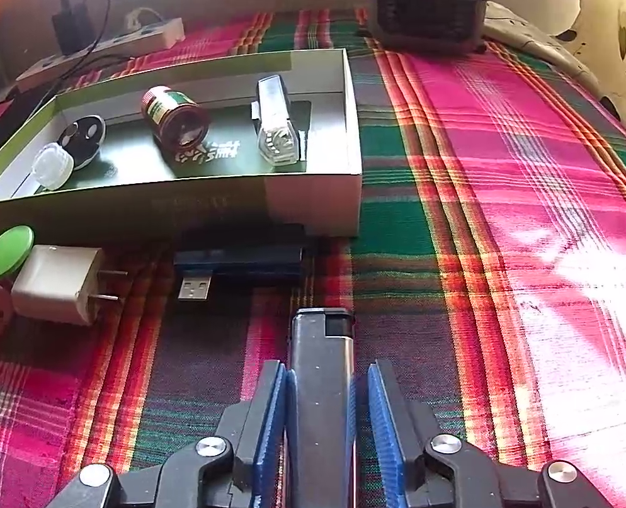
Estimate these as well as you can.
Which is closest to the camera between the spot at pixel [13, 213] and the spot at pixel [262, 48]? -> the spot at pixel [13, 213]
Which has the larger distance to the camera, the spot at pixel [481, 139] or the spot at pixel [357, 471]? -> the spot at pixel [481, 139]
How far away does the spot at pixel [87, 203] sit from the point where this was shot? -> 156 millimetres
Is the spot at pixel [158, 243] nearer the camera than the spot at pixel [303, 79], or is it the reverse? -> the spot at pixel [158, 243]
